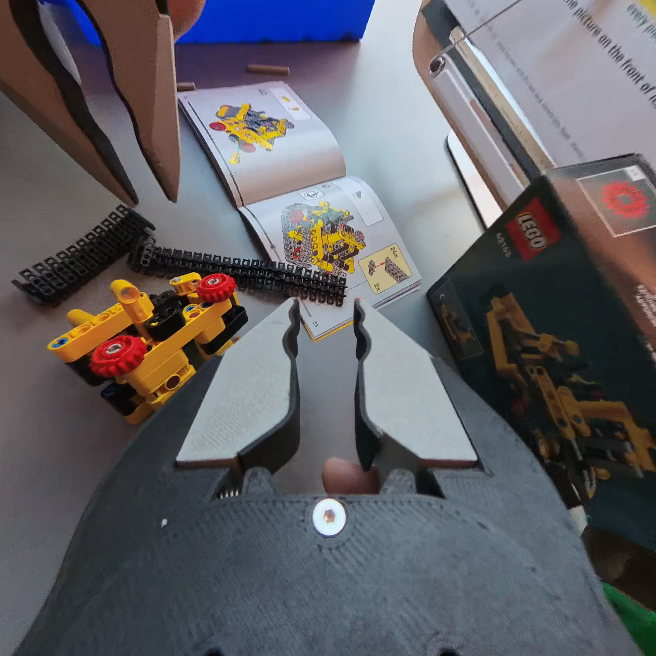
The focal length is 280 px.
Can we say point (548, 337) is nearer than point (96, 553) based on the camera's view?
No

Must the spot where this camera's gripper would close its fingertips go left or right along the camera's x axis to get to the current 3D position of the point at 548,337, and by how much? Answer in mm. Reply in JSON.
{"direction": "right", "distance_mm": 100}

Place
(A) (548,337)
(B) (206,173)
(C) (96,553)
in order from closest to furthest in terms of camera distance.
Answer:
(C) (96,553) → (A) (548,337) → (B) (206,173)

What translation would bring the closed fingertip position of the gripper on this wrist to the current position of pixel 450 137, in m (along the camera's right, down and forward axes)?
(0.127, -0.183, 0.132)

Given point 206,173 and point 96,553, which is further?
point 206,173

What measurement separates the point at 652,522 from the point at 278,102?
13.46 inches

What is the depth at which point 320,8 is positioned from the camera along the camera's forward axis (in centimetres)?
26.7

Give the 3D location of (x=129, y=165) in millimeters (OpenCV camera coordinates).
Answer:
(-146, -120, 203)

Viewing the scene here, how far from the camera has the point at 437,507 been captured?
0.169 ft

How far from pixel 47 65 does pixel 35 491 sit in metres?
0.183

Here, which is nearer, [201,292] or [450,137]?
[201,292]

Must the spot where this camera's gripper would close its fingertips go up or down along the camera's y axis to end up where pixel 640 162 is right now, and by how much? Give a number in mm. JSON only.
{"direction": "up", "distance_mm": 52}

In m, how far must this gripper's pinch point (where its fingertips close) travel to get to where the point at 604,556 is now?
0.212

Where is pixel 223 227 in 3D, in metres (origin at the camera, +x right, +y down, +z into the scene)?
(-0.077, -0.074, 0.204)

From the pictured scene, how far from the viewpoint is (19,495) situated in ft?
0.441

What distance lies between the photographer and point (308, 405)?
176 mm

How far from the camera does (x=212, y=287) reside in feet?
0.415

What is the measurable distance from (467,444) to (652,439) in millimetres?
83

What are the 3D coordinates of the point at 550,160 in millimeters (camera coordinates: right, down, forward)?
(138, -104, 170)

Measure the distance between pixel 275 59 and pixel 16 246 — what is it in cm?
27.6

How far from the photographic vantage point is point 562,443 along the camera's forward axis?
0.132 m

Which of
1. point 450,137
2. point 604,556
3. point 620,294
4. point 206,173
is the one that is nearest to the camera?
point 620,294

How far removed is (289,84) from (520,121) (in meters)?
0.210

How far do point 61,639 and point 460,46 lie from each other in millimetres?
316

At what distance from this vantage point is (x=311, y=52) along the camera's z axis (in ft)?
0.943

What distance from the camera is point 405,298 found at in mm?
217

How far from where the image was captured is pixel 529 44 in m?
0.173
